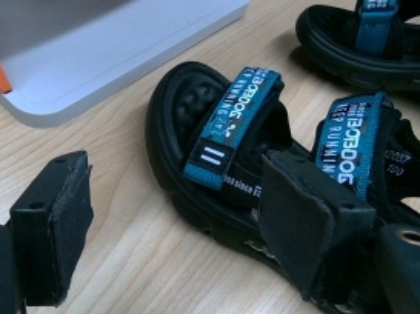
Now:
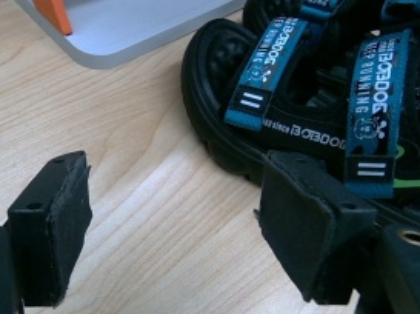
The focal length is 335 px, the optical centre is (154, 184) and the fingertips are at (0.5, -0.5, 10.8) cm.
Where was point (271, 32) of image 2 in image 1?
[240, 82]
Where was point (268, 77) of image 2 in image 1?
[231, 132]
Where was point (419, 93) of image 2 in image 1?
[393, 157]
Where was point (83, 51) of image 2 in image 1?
[25, 111]
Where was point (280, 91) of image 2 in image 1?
[244, 148]
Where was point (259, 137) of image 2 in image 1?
[220, 195]
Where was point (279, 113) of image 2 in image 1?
[241, 171]
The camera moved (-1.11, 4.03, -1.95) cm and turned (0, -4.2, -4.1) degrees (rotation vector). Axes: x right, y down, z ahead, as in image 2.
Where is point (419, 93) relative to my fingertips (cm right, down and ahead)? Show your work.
Match in image 1: (393, 157)
Lens distortion: small
Corrected for the turn = (393, 157) rotated by (0, 4.2, 4.1) degrees = (434, 174)
Shift in y = 174 - 93 = 81 px
Pixels from centre = 174 - 184 = -10 px
Depth = (focal length * move down - pixels from centre * move ahead) / shift = (335 * 4.03 - (-10) * (-1.95)) / 81 = (1350.05 - 19.5) / 81 = 1330.55 / 81 = 16.4 cm
Right of the camera ~ 13.1 cm
Down from the camera ~ -4.6 cm
Offset = (right, down, depth) - fingertips = (13.1, -4.6, 16.4) - (0.5, -0.5, 10.8) = (12.6, -4.1, 5.6) cm
Between the fingers? no
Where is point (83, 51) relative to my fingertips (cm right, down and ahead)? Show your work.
Match in image 1: (25, 111)
Lens distortion: small
Corrected for the turn = (25, 111) rotated by (0, 4.2, 4.1) degrees = (58, 105)
Shift in y = 105 - 51 = 54 px
Pixels from centre = 105 - 184 = -79 px
Depth = (focal length * move down - pixels from centre * move ahead) / shift = (335 * 4.03 - (-79) * (-1.95)) / 54 = (1350.05 - 154.05) / 54 = 1196 / 54 = 22.1 cm
Right of the camera = (x - centre x) * depth / focal length = (83 - 154) * 22.1 / 335 = -4.7 cm
Down from the camera = (y - centre y) * depth / focal length = (51 - 184) * 22.1 / 335 = -8.8 cm
Offset = (right, down, depth) - fingertips = (-4.7, -8.8, 22.1) - (0.5, -0.5, 10.8) = (-5.2, -8.3, 11.3) cm
Between the fingers? no
